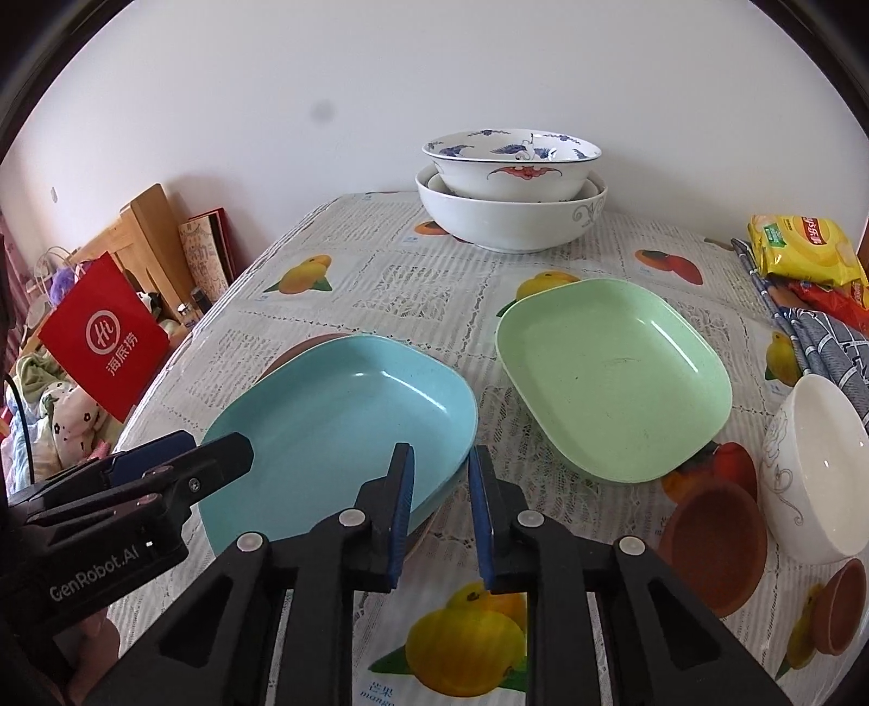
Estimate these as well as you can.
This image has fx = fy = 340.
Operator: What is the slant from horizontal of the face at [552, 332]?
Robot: 40 degrees.
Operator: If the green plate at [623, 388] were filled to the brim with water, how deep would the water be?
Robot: 2.7 cm.
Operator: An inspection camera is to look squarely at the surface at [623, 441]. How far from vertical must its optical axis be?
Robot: 0 degrees.
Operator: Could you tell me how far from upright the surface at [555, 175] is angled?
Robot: 21 degrees.
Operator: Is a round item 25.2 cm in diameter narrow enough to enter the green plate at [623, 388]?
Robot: Nope.
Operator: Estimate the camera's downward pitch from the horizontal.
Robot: 47 degrees.
